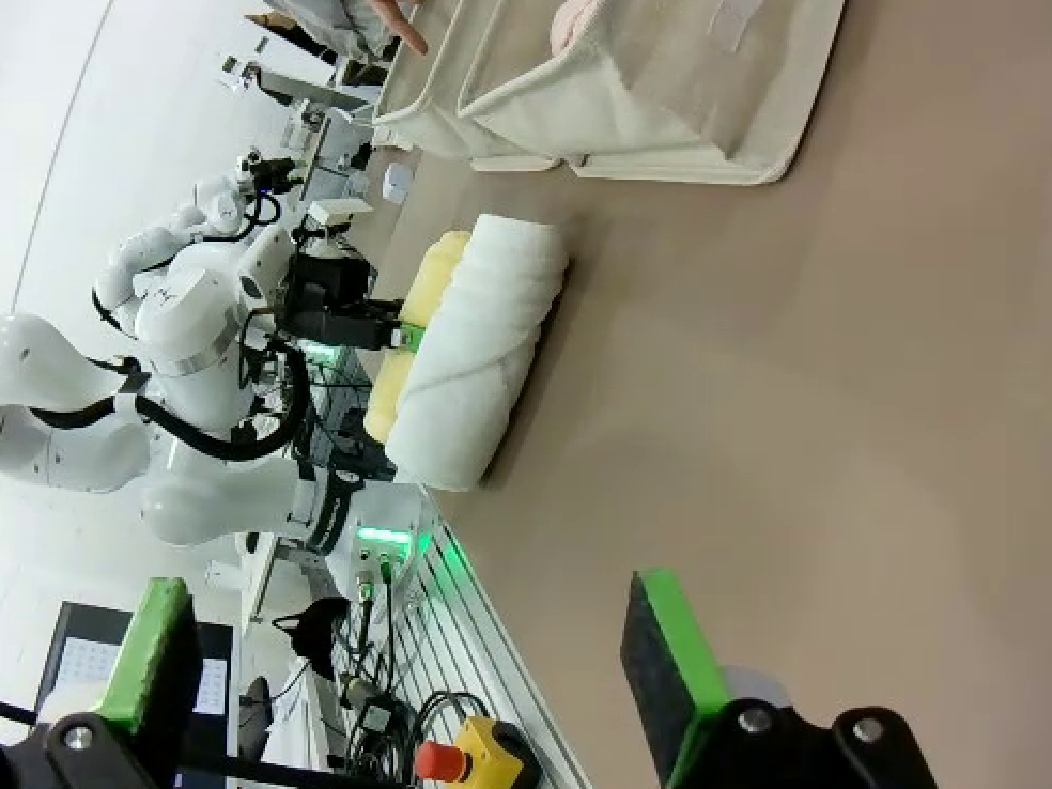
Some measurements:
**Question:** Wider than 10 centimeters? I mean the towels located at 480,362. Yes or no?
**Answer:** No

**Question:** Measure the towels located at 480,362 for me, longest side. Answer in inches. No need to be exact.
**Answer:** I make the towels located at 480,362 about 8 inches.

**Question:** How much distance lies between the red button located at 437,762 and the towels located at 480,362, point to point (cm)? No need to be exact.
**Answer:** 37 centimeters or so.

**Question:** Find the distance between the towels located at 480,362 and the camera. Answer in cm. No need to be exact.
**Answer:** Somewhere near 56 centimeters.

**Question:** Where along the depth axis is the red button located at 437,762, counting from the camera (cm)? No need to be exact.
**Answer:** About 65 centimeters.

